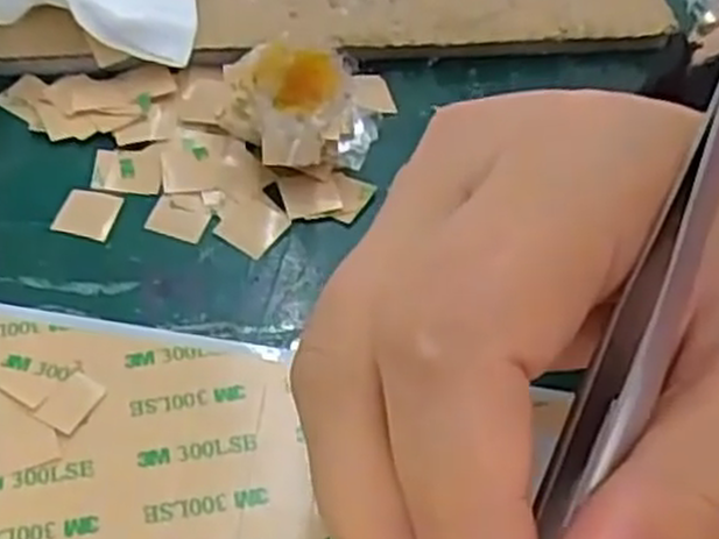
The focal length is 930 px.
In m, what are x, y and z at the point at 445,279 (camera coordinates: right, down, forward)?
(0.010, 0.001, 0.118)

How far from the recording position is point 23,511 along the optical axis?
0.620 feet

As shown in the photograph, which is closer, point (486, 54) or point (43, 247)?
point (43, 247)

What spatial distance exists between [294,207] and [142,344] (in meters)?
0.06

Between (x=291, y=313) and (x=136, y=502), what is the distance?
0.200 feet

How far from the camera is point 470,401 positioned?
115 mm

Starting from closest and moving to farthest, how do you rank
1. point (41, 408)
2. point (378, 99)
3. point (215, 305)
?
point (41, 408), point (215, 305), point (378, 99)

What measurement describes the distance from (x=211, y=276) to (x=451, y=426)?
0.13 m

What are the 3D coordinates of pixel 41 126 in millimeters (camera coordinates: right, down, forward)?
(-92, -41, 260)

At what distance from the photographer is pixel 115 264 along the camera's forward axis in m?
0.23

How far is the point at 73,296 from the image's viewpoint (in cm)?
22.6

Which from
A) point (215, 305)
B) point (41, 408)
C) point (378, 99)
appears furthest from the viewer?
point (378, 99)

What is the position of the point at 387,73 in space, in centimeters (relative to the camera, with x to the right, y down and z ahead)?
(0.8, -6.0, 29.1)

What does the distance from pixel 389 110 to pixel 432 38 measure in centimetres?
2.9

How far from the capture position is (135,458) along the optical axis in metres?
0.20

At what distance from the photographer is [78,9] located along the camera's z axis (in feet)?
0.85

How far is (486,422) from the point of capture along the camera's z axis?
0.12 metres

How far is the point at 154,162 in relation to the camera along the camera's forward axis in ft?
0.84

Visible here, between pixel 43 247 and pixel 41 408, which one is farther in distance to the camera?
pixel 43 247

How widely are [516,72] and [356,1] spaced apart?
55 millimetres

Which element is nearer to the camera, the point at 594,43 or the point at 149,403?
the point at 149,403

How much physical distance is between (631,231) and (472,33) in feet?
0.59

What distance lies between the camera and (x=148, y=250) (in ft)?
0.78
